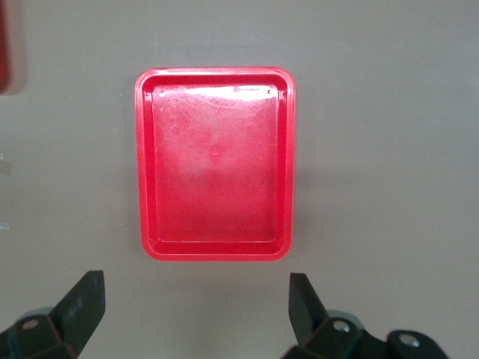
### Does the TCP fall short of the red tray at x=215, y=127 after 8.8 inches along its heading? (Y/N)
Y

### In the picture from the camera on the wrist, what's the up/down difference between the red tray at x=215, y=127 and the gripper's direction line? Answer in a sentence.
You need 3.2 inches up.

